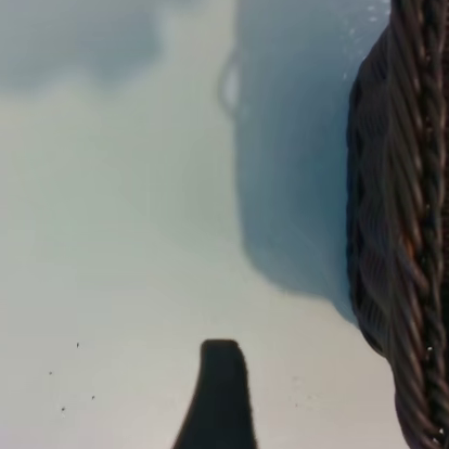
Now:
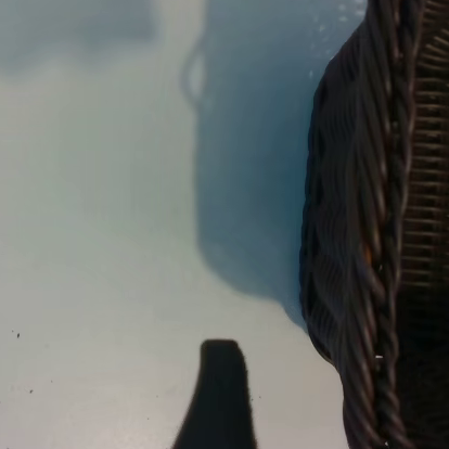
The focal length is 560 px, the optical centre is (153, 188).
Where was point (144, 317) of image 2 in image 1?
[196, 319]
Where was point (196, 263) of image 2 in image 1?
[243, 264]
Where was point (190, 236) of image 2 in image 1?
[235, 240]
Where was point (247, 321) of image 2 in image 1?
[297, 319]
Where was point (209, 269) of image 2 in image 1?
[256, 270]
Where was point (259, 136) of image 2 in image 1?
[297, 138]
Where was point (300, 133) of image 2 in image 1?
[338, 133]
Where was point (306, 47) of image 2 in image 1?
[337, 49]
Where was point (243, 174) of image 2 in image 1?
[283, 176]
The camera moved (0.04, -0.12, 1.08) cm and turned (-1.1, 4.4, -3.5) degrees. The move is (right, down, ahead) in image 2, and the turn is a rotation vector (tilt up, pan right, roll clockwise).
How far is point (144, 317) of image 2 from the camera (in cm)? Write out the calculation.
In image 1: (196, 319)
Lens distortion: small
With the camera's turn undone = (196, 319) rotated by (1.1, -4.4, 3.5) degrees = (145, 308)
Parallax in y = 308 - 317 = -9 px, too small to triangulate
Estimated depth ≈ 22.9 cm
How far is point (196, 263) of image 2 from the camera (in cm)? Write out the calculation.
In image 1: (243, 264)
Lens distortion: small
With the camera's turn undone = (243, 264) rotated by (1.1, -4.4, 3.5) degrees = (195, 256)
Parallax in y = 256 - 263 = -7 px, too small to triangulate
Estimated depth ≈ 23.1 cm
